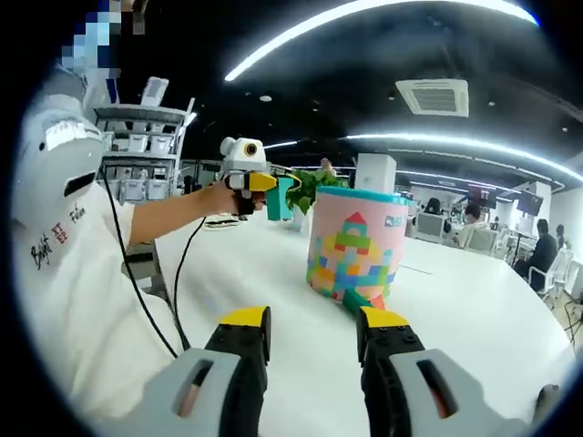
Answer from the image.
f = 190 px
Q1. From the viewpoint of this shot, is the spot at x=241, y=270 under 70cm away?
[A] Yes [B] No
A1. A

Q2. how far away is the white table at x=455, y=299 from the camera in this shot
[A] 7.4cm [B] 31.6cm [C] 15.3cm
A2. B

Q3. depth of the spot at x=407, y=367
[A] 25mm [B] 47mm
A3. B

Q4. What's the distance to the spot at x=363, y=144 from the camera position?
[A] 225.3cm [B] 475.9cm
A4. B

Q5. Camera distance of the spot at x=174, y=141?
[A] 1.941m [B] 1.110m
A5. A

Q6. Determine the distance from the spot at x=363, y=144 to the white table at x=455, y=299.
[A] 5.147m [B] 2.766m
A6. A

